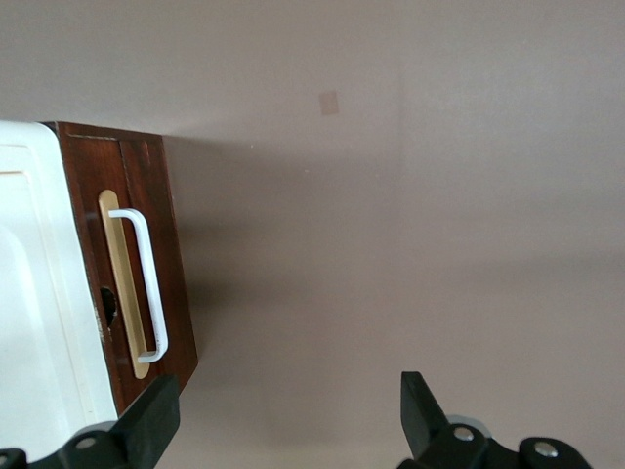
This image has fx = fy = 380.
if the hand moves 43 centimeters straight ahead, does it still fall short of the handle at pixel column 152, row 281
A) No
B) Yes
A
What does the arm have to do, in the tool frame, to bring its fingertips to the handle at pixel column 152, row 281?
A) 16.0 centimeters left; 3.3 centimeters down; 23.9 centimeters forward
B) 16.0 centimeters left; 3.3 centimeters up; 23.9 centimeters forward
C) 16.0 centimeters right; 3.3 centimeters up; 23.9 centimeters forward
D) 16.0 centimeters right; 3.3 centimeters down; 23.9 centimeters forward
A
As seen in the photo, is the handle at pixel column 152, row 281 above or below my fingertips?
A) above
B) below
A
